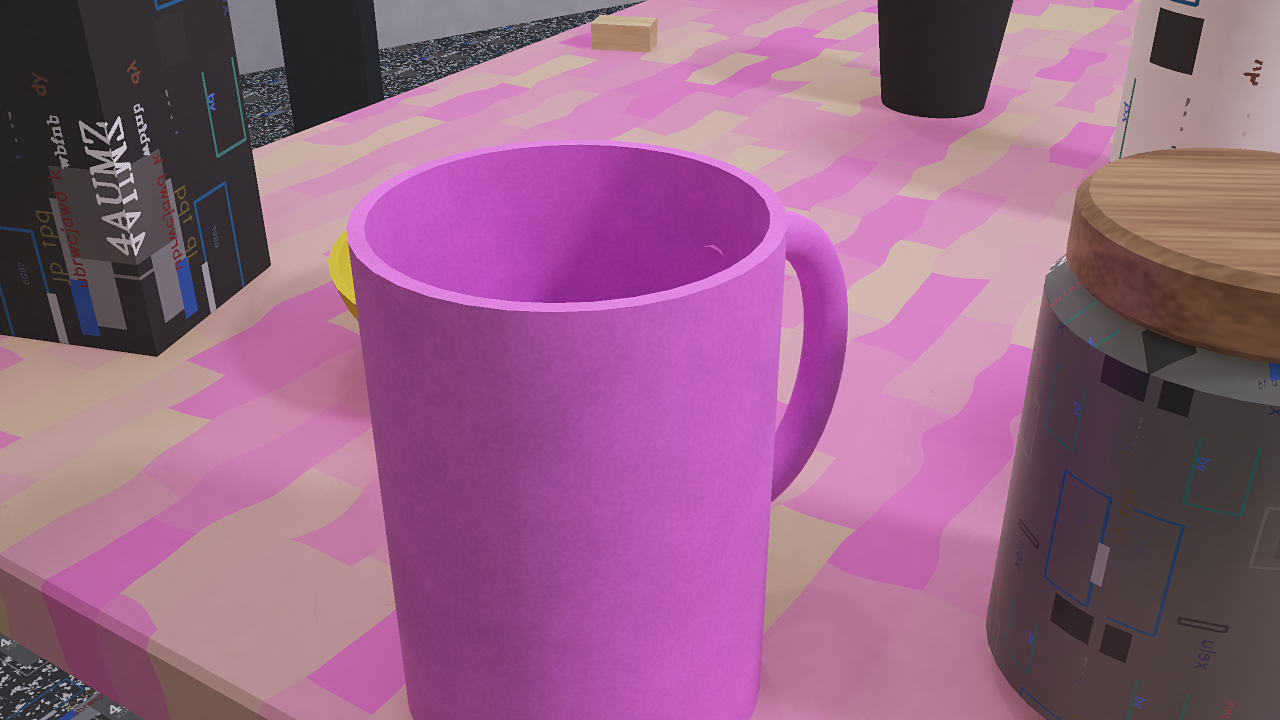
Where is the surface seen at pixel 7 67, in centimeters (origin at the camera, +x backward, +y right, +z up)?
(-35.3, -18.2, 8.4)

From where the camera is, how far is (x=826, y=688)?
0.26 metres

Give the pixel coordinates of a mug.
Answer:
(586, 422)

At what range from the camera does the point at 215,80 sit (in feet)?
1.32

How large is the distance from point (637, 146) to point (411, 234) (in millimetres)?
49

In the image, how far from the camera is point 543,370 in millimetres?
189

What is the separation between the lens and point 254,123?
9.852 feet

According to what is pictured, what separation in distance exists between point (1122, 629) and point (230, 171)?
319mm

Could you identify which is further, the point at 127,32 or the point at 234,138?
the point at 234,138

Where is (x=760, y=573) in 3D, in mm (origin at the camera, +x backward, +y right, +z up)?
(-240, 23, -42)

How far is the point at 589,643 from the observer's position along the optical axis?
0.711 feet

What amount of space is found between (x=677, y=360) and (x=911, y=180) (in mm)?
357

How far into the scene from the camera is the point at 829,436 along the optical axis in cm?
35.1

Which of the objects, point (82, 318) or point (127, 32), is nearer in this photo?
point (127, 32)

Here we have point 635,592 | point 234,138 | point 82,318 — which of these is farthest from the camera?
point 234,138

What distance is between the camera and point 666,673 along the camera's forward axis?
0.739 ft

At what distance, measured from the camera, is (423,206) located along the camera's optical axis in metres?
0.24
